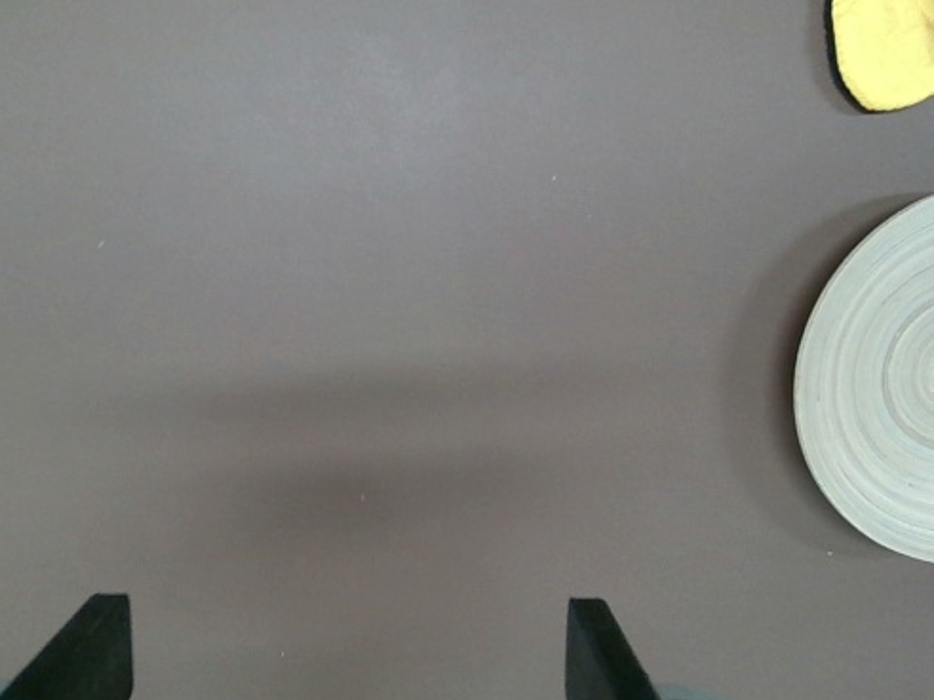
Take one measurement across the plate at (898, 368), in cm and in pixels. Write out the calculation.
True size ≈ 26.8 cm
Opposite edges: (897, 213), (897, 550)
Apparent size = 550 - 213 = 337 px
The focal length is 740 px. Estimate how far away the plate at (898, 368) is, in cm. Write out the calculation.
Depth = focal length * true size / apparent size = 740 * 26.8 / 337 = 58.8 cm
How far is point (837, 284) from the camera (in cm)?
55.1
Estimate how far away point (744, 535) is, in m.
0.60
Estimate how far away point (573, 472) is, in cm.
58.9
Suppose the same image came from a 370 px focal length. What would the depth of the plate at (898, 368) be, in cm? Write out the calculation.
Depth = focal length * true size / apparent size = 370 * 26.8 / 337 = 29.4 cm
